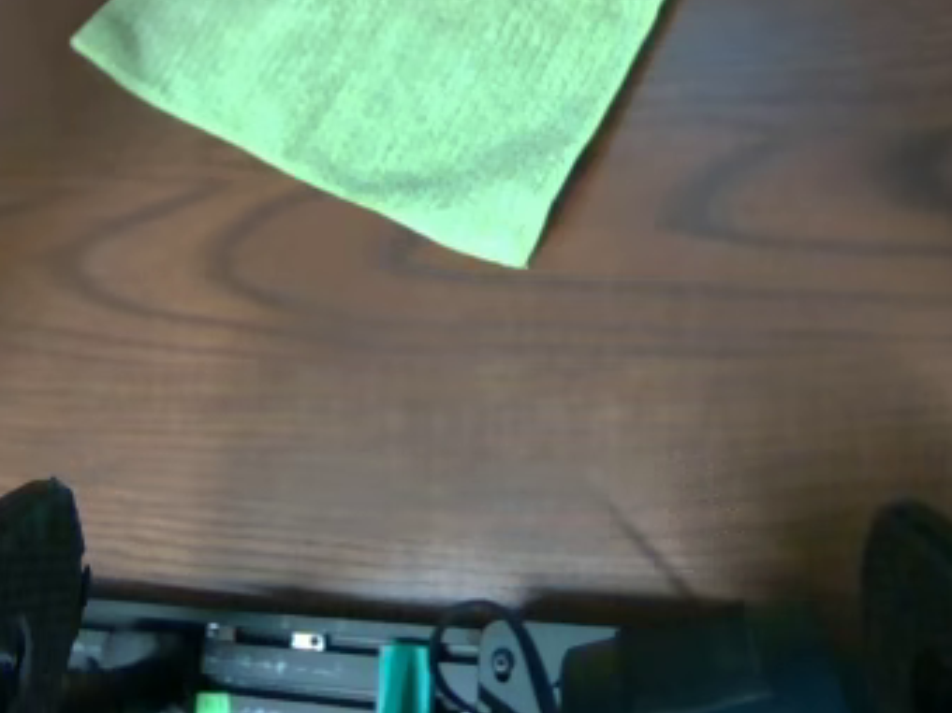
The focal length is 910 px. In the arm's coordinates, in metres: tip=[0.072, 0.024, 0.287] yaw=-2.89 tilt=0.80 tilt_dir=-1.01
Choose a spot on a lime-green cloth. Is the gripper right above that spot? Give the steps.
Lime-green cloth: pixel (383, 7)
Spot straight below the gripper: (697, 546)
Gap right in the picture ≈ -0.141 m
Gap up in the picture ≈ 0.270 m
Picture right, in the arm's axes = (cos(yaw), sin(yaw)) = (cos(-2.89), sin(-2.89)) = (-0.969, -0.249)
Picture up, in the arm's axes = (-sin(yaw), cos(yaw)) = (0.249, -0.969)
Move = gap right * picture right + gap up * picture up = -0.141 * (-0.969, -0.249) + 0.270 * (0.249, -0.969) = (0.204, -0.227) m
Goal = tip + move = (0.072, 0.024) + (0.204, -0.227) = (0.276, -0.203) m
Distance to move = sqrt(0.204^2 + (-0.227)^2) = 0.305 m
Lined up (within 0.02 m)? 0.305 >= 0.02, so no
